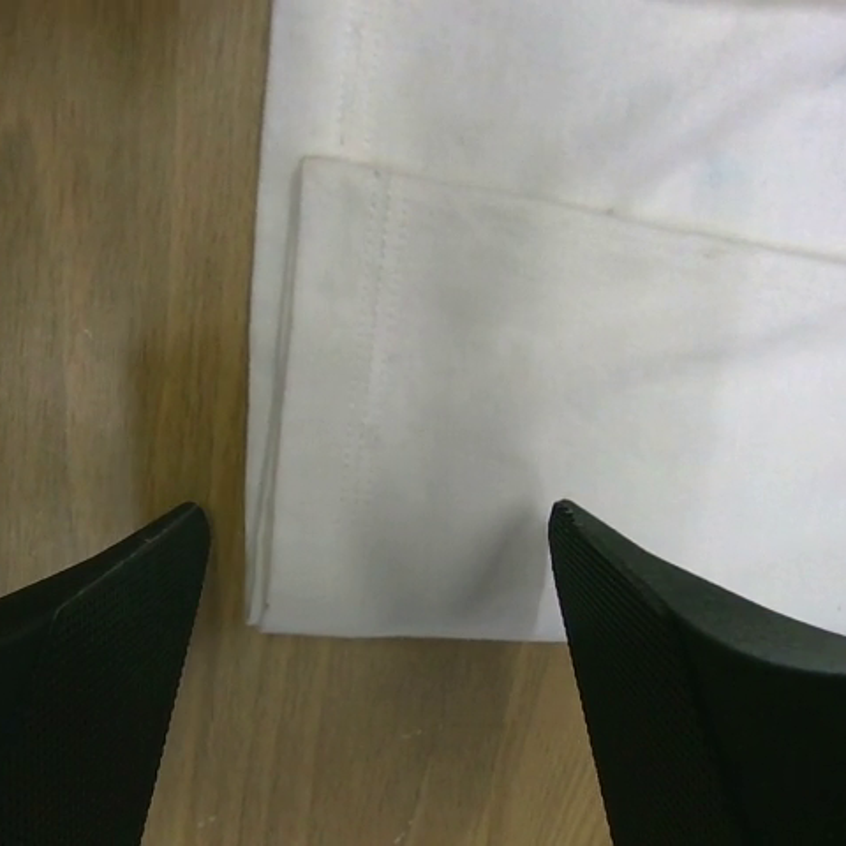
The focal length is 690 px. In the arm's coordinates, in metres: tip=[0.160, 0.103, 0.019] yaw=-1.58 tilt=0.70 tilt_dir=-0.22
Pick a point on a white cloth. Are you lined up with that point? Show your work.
White cloth: pixel (790, 124)
Spot straight below the gripper: (368, 507)
Gap right in the picture ≈ 0.098 m
Gap up in the picture ≈ 0.084 m
Picture right, in the arm's axes = (cos(yaw), sin(yaw)) = (cos(-1.58), sin(-1.58)) = (-0.009, -1.000)
Picture up, in the arm's axes = (-sin(yaw), cos(yaw)) = (1.000, -0.009)
Move = gap right * picture right + gap up * picture up = 0.098 * (-0.009, -1.000) + 0.084 * (1.000, -0.009) = (0.083, -0.099) m
New position = tip + move = (0.160, 0.103) + (0.083, -0.099) = (0.243, 0.004) m
Distance to move = sqrt(0.083^2 + (-0.099)^2) = 0.129 m
Lined up (within 0.02 m)? 0.129 >= 0.02, so no
